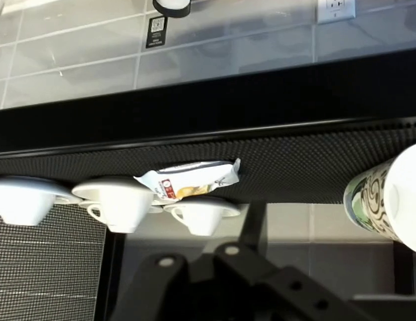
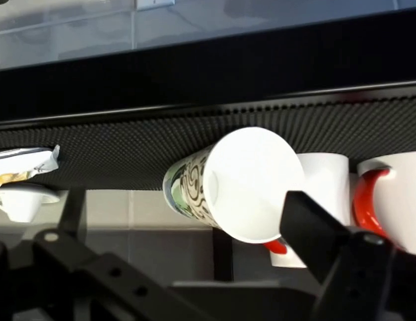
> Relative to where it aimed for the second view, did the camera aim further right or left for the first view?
left
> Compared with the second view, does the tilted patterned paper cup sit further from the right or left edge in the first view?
left
